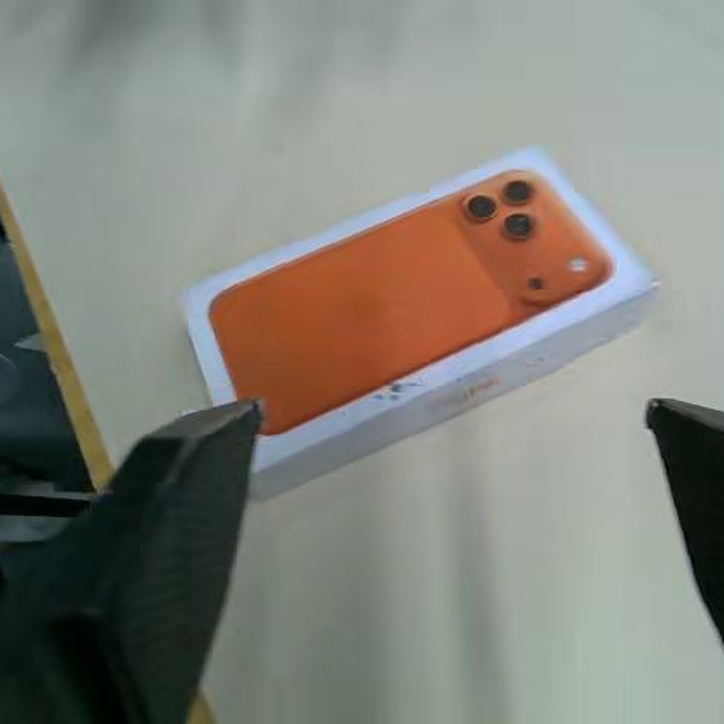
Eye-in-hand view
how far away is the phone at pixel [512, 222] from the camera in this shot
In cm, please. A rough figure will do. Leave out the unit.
23
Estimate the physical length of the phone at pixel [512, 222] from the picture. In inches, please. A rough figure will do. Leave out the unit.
6
